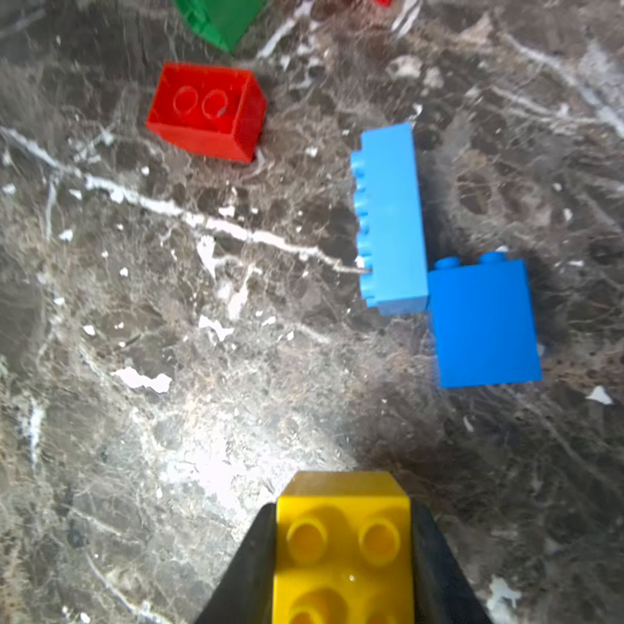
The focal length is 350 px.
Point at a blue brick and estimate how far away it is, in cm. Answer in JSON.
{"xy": [479, 295], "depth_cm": 12.1}
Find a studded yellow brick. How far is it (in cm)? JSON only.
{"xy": [344, 516], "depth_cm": 8.1}
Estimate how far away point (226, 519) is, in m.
0.158
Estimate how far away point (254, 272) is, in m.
0.172
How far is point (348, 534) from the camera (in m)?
0.080
